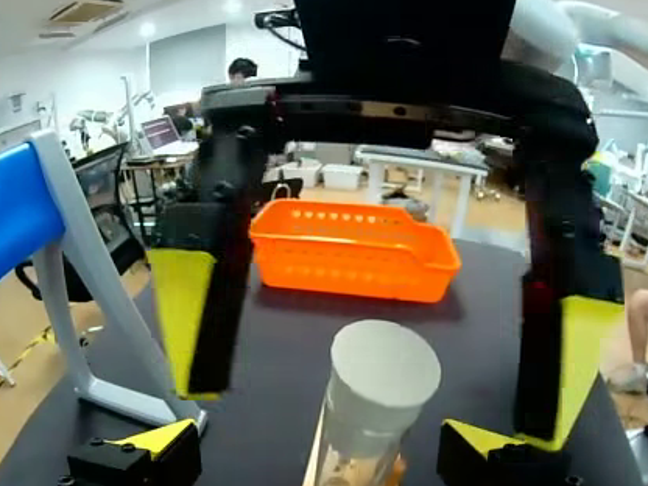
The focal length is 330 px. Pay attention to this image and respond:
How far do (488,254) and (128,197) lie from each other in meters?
2.640

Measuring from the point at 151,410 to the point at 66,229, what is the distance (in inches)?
7.46

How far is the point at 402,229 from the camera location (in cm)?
54.1

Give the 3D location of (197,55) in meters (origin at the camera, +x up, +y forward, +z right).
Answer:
(3.396, 4.826, -2.130)

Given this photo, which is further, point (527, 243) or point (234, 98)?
point (527, 243)

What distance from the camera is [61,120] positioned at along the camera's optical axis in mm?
3441

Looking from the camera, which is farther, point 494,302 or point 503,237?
point 503,237

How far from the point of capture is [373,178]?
1.839 m

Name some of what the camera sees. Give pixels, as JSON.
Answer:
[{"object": "test tube", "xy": [377, 413]}]

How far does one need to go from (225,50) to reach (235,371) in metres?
5.801

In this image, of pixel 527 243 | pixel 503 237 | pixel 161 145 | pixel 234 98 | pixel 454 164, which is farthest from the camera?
pixel 503 237

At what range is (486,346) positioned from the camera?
36.8 cm

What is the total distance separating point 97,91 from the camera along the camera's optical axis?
4.036m

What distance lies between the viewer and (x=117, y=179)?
3.982ft

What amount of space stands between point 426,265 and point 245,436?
11.63 inches

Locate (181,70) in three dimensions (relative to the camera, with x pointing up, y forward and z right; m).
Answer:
(3.215, 4.987, -2.466)

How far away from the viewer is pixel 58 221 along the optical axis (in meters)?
0.159

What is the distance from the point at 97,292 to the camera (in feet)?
0.603
